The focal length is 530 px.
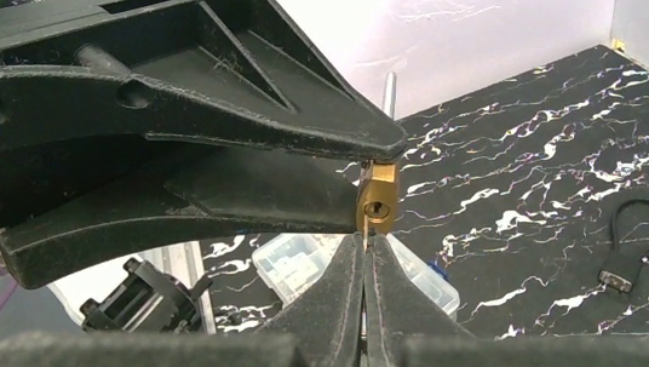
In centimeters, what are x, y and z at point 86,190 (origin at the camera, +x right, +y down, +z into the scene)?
(-7.8, 0.2, 18.0)

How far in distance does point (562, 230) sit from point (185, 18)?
52.5 centimetres

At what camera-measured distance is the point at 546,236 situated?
1.887 feet

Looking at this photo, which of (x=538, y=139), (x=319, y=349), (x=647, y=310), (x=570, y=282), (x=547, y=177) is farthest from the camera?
(x=538, y=139)

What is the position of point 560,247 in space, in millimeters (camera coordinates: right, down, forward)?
(261, 71, 560)

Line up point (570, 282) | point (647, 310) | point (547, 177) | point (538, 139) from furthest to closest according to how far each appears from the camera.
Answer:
point (538, 139)
point (547, 177)
point (570, 282)
point (647, 310)

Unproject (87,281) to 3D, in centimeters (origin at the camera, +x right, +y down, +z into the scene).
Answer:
(-19.8, 8.2, 46.0)

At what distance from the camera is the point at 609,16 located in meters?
0.831

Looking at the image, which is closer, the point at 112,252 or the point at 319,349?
the point at 319,349

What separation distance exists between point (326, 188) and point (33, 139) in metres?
0.090

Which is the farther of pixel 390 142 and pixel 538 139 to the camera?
pixel 538 139

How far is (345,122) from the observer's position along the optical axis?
163 millimetres

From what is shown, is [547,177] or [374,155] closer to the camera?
[374,155]

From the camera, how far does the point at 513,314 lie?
0.515 metres

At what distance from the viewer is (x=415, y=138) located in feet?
2.473

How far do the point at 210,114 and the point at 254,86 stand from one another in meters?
0.022

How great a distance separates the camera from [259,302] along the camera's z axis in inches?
23.64

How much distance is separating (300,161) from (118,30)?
2.97 inches

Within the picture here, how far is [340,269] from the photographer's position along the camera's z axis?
113mm

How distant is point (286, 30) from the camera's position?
179mm

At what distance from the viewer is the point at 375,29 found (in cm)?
73.8

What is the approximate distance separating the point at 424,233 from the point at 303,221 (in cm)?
46.0

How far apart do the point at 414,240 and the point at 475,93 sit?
308 mm
